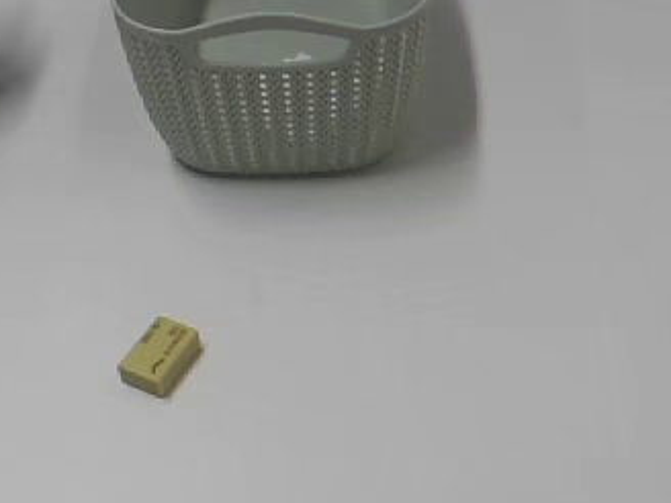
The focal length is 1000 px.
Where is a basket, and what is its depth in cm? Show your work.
Pixel: (242, 103)
Endpoints: (127, 55), (422, 55)
Span in the image = 422 − 127 = 295 px
Real span ≈ 12.9 cm
Depth = focal length × real span ÷ span in the image = 1000 × 12.9 ÷ 295 = 43.7 cm
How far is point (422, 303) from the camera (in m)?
0.437
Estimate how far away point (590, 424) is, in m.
0.394
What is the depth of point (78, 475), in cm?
38.8
